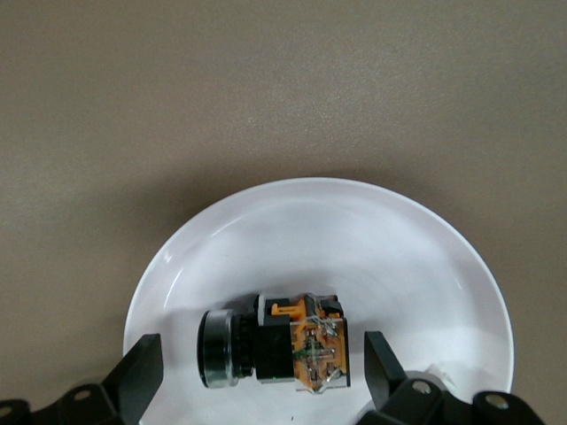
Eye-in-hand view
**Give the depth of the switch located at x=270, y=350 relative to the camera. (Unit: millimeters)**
150 mm.

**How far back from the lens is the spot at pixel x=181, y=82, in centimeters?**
16.0 cm.

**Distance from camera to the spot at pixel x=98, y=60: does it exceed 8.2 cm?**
Yes.

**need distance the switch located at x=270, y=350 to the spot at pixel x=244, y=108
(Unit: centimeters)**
11.1 cm.

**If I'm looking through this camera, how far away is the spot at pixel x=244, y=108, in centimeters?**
16.1 cm.

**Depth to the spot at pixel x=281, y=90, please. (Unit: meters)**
0.159 m.

